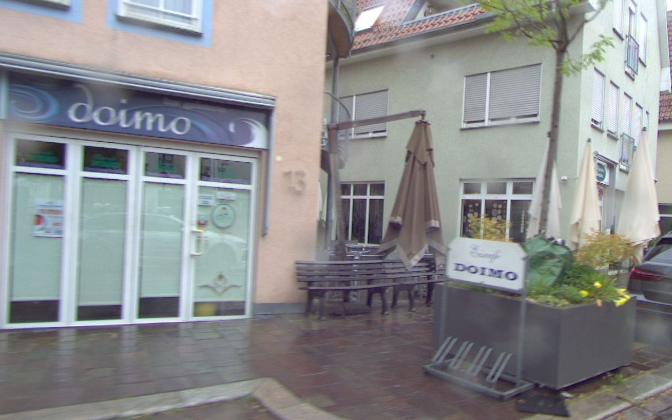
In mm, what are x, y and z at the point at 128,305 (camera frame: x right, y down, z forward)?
(-2643, 1177, 6585)

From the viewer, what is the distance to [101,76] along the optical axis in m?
6.21

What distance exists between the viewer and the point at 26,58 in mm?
5885

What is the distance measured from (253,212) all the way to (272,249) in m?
0.56

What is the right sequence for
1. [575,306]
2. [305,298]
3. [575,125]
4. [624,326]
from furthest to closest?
1. [575,125]
2. [305,298]
3. [624,326]
4. [575,306]

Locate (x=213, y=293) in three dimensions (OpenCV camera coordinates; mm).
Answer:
(-1695, 1114, 7095)

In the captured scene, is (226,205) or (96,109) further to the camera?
(226,205)

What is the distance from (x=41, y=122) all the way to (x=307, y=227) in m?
3.52

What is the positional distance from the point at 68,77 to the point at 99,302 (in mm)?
2643

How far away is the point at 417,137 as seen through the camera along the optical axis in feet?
28.1

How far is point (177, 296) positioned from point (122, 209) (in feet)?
4.20

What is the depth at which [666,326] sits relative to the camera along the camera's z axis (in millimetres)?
5884

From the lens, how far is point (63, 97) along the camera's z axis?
620cm

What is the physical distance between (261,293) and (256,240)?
0.73 meters

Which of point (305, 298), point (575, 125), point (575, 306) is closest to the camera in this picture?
point (575, 306)

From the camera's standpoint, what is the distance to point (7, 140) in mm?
6104

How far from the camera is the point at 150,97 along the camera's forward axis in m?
6.53

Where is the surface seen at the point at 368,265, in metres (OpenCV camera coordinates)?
(0.57, 0.91, 8.59)

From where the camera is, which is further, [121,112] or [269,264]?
[269,264]

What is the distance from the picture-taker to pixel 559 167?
39.4ft

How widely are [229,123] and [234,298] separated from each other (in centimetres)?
232

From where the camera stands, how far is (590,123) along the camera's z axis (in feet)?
41.5

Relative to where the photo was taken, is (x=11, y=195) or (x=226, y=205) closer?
(x=11, y=195)
